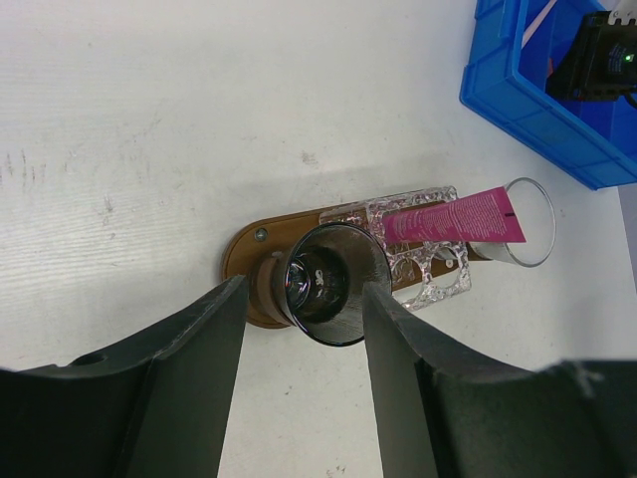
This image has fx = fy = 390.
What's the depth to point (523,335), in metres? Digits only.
0.551
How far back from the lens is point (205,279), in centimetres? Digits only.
35.1
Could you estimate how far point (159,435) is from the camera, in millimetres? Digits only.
72
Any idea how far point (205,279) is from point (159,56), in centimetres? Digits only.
20.2
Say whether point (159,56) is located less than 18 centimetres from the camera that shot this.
nope
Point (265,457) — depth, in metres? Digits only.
0.366
